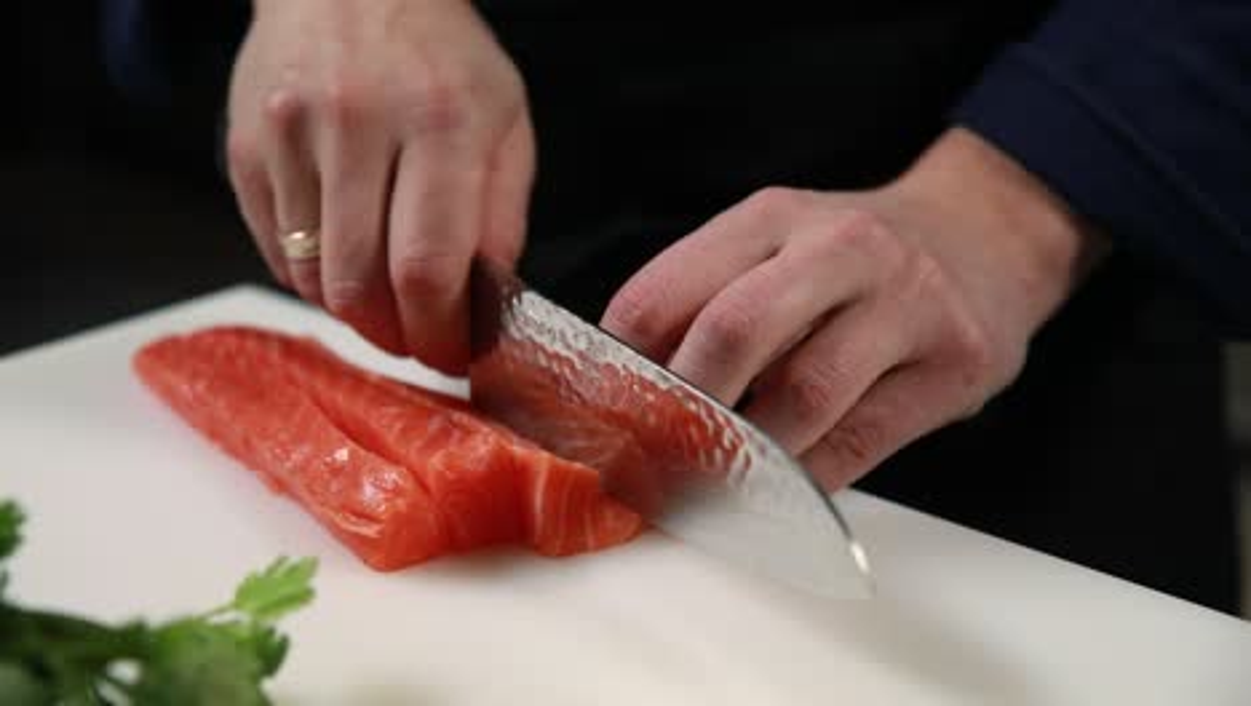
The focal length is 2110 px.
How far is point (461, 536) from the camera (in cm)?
69.5
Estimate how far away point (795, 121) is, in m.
0.87
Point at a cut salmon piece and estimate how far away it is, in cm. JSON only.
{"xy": [380, 450], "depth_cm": 73.1}
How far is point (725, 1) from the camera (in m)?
0.87
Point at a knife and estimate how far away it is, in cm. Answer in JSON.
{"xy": [653, 439], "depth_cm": 68.2}
